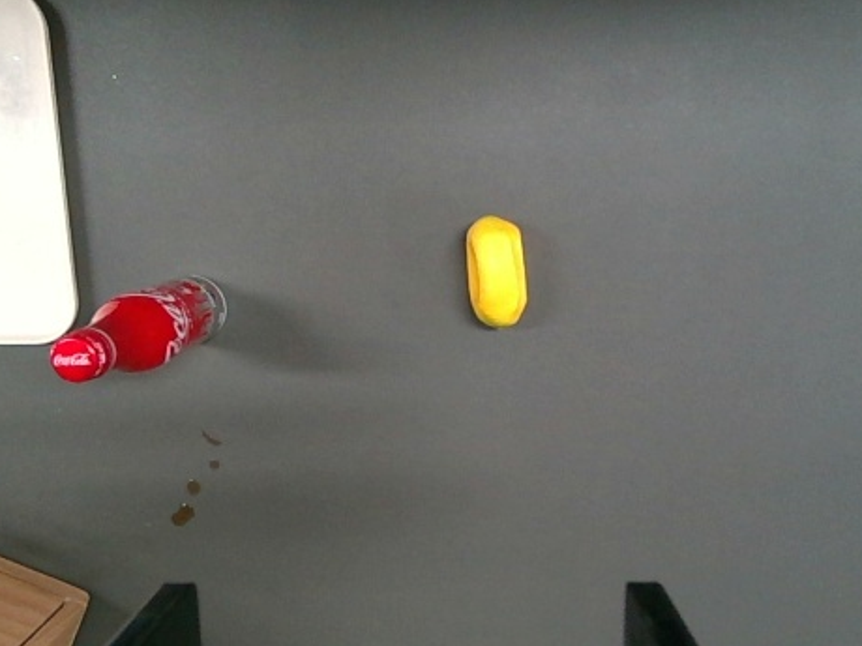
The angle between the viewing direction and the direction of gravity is 10°.
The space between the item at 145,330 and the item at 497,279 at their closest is 19 cm.
